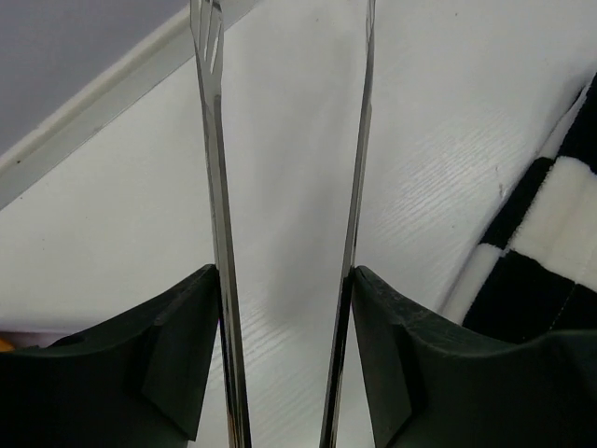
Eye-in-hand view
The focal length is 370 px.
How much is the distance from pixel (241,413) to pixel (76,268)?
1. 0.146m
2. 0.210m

1. 0.146m

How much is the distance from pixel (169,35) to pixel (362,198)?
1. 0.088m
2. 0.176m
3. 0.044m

2. 0.176m

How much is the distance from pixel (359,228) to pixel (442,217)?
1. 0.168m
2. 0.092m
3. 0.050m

3. 0.050m

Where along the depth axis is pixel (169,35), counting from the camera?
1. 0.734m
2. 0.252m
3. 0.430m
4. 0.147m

2. 0.252m

